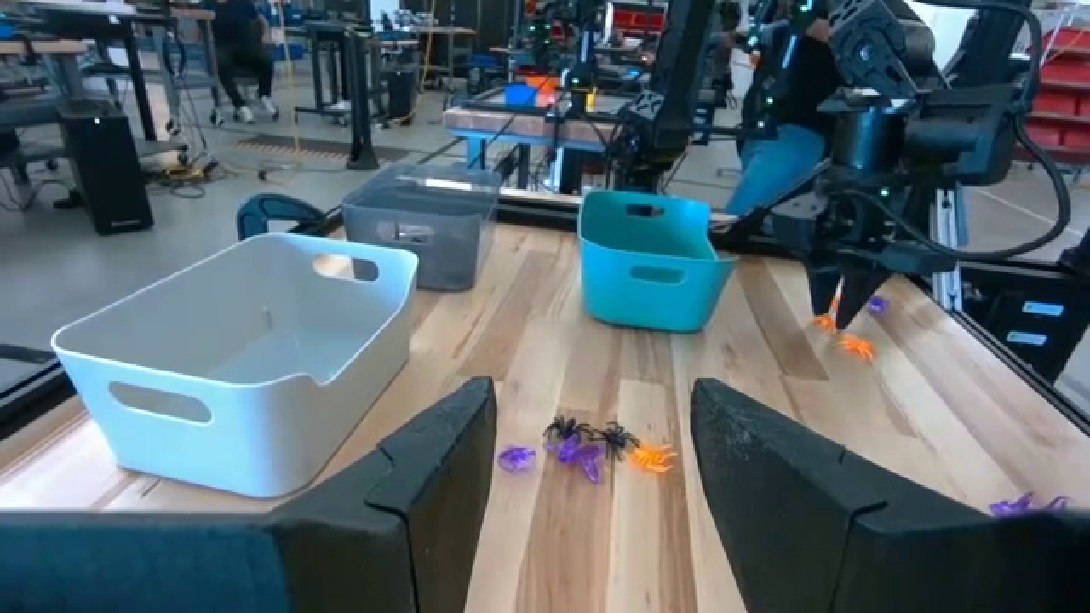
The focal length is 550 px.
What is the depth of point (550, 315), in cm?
52.7
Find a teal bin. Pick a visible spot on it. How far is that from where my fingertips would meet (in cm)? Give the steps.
Where the fingertips would meet: pixel (600, 408), depth ≈ 11.0 cm
Teal bin: pixel (656, 273), depth ≈ 48.7 cm
Ahead = object depth − fingertip depth = 48.7 − 11.0 = 37.7 cm
Right of the fingertips ≈ 8.5 cm
Down from the fingertips ≈ -5.3 cm
Total distance = √(ahead² + right² + down²) = √(37.7² + 8.5² + (-5.3)²) = 39.0 cm
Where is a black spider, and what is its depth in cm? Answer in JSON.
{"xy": [615, 435], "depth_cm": 37.4}
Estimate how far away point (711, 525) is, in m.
0.312
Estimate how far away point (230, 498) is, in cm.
30.5
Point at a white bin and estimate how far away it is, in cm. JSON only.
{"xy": [232, 366], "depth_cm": 40.6}
